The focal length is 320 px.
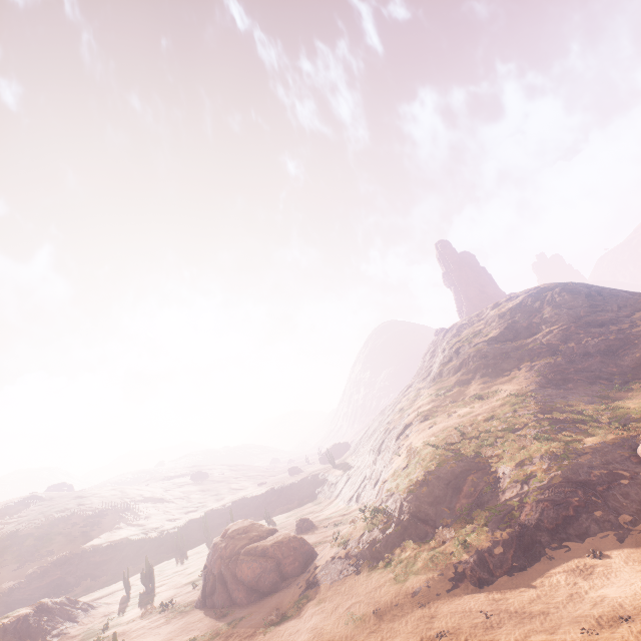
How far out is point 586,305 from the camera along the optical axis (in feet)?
159

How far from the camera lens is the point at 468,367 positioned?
162 ft

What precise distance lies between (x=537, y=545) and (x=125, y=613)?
3904 cm

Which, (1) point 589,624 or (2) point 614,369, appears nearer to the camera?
(1) point 589,624

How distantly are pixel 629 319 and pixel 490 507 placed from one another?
38988 millimetres

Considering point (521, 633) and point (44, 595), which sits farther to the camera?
point (44, 595)

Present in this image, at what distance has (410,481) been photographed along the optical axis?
25.9 m

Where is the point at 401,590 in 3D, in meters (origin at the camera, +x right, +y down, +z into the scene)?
(4.43, 14.82, 17.59)

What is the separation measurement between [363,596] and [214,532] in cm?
5583

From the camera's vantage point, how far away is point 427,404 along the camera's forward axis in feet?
145

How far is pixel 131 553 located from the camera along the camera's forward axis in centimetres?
5575

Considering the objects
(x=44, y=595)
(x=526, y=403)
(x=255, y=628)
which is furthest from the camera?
(x=44, y=595)

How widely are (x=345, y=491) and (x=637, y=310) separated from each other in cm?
5000

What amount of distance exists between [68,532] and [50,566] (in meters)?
10.3

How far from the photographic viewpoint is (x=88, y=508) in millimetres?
69875

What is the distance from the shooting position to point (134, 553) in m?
55.8

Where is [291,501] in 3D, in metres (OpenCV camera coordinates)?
(-5.86, 37.12, 65.81)

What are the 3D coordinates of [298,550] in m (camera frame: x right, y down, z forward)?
(-1.76, 18.84, 26.27)

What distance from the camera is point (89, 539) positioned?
2361 inches

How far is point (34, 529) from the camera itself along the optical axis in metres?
61.8

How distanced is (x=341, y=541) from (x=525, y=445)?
1586 centimetres

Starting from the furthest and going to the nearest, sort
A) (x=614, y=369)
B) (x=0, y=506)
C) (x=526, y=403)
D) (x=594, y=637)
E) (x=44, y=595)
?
1. (x=0, y=506)
2. (x=44, y=595)
3. (x=614, y=369)
4. (x=526, y=403)
5. (x=594, y=637)

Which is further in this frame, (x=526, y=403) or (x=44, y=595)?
(x=44, y=595)
